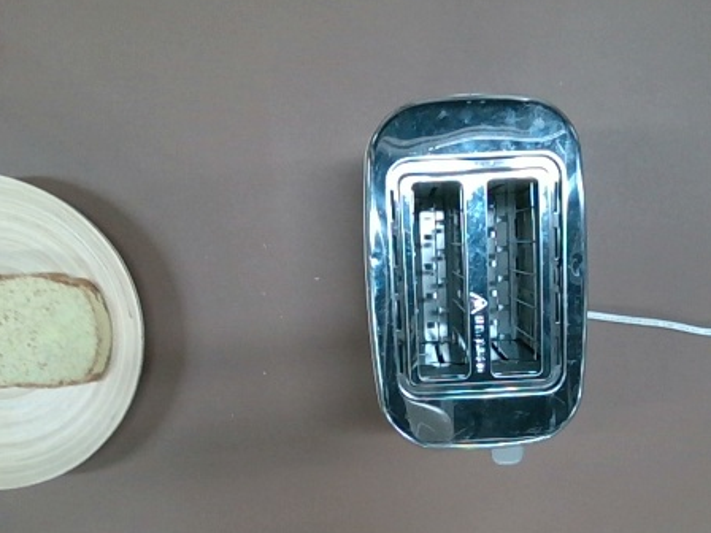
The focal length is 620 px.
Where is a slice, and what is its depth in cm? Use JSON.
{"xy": [34, 330], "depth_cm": 60.0}
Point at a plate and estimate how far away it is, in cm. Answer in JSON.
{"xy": [10, 437], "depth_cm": 61.7}
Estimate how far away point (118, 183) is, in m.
0.60
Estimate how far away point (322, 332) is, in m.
0.62
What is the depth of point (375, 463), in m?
0.64
